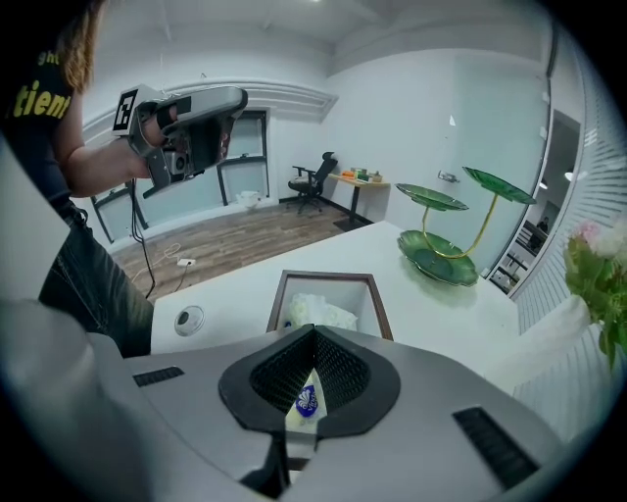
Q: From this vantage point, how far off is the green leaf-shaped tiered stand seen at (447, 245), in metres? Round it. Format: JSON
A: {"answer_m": 0.4}
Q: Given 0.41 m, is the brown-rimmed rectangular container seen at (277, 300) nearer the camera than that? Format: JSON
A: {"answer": true}
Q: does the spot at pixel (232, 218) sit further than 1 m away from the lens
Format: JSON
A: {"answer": true}
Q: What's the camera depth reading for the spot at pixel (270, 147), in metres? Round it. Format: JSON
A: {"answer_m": 2.3}
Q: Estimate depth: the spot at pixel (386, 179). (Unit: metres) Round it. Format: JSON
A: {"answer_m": 1.8}
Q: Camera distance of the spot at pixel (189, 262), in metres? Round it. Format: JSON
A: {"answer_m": 1.4}
